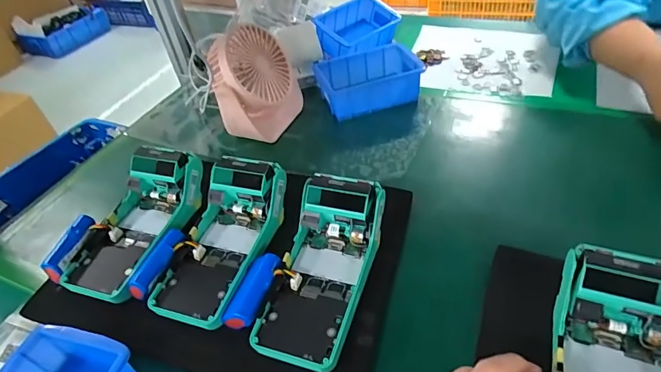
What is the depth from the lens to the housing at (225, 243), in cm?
40.7
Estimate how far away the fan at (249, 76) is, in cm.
56.1
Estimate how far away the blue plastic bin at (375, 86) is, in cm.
61.1
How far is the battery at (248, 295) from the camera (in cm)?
37.0
